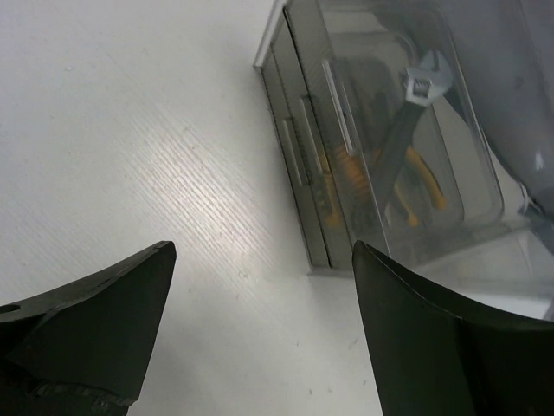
Prompt: Relative to the TCP, is the adjustable wrench seen at (409,120) off to the right? (yes/no)
Response: yes

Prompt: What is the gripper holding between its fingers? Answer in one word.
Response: Nothing

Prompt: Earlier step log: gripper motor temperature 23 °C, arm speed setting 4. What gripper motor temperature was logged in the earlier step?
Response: 23 °C

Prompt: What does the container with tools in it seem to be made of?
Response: It seems to be made of clear plastic.

Prompt: remaining fingertip advance to the adjustable wrench seen at (409,120)?
Response: 169 mm

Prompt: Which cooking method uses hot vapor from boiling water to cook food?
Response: Steaming

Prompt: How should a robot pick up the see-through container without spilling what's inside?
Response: Grip it gently by its sides and keep it level while lifting.

